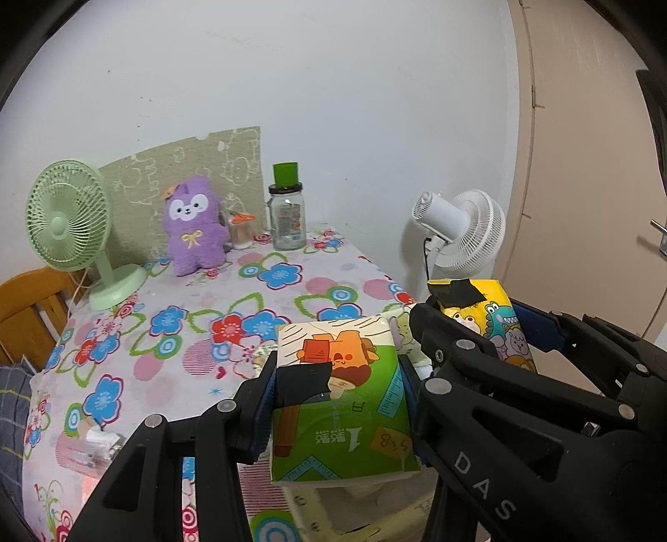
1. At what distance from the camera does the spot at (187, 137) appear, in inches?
Approximately 17.5 inches
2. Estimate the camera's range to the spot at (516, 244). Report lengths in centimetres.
Approximately 96.1 centimetres
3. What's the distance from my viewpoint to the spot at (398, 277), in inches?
Approximately 37.1 inches
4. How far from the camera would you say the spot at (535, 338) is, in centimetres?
Approximately 10.3 centimetres
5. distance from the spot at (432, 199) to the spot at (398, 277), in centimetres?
Approximately 37.0 centimetres
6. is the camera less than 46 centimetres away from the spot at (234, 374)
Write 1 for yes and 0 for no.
1
